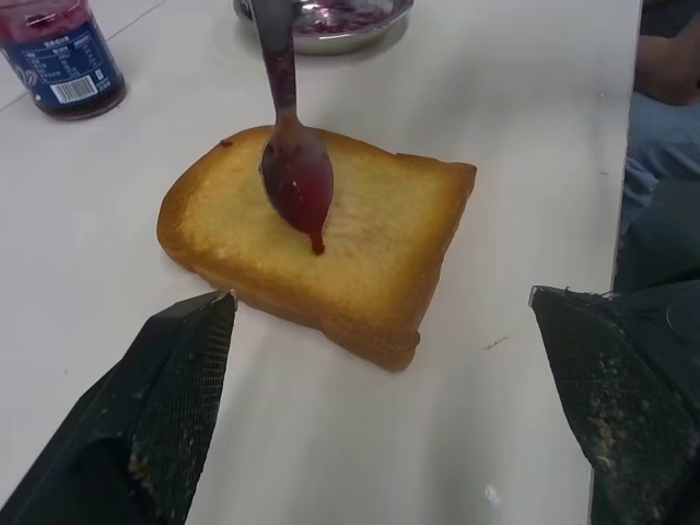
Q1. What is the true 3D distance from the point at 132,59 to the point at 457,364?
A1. 13.0 in

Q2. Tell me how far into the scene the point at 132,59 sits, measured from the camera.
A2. 13.1 in

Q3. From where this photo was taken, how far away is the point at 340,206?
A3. 8.1 in

